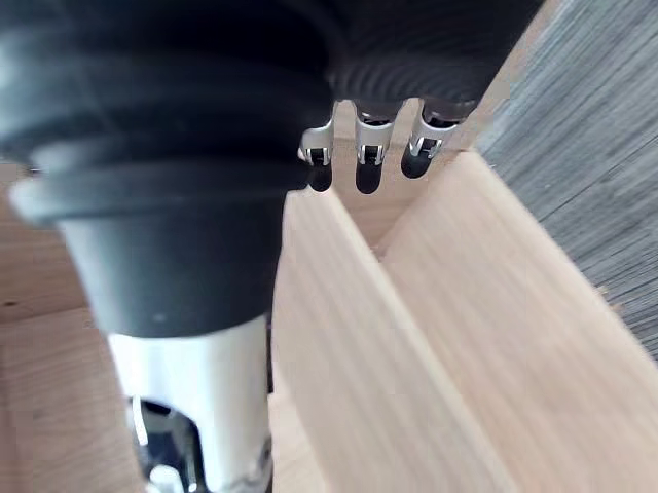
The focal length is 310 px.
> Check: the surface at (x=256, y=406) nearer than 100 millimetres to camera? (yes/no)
Yes
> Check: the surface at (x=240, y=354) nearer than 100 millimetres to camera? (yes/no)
Yes
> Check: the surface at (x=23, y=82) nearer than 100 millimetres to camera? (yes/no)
Yes
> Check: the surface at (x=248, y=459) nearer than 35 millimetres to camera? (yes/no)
No
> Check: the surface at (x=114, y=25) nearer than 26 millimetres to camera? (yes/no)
No
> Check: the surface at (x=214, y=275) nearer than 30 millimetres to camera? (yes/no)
No
